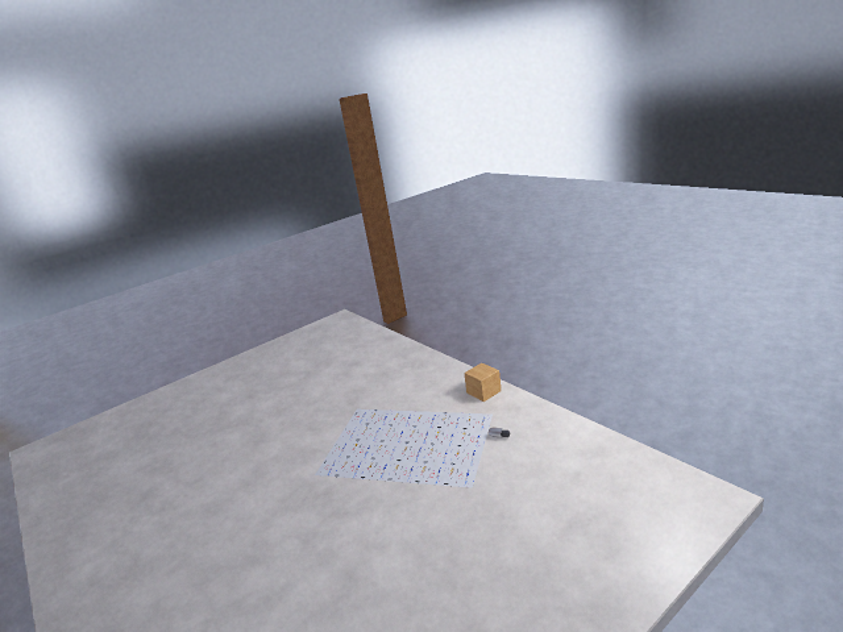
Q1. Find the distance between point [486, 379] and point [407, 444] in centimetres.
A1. around 21.2 cm

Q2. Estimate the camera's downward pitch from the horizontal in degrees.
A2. around 24 degrees

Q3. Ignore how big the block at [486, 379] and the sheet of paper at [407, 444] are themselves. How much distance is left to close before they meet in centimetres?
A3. around 4.0 cm

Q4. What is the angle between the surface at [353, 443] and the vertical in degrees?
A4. around 90 degrees

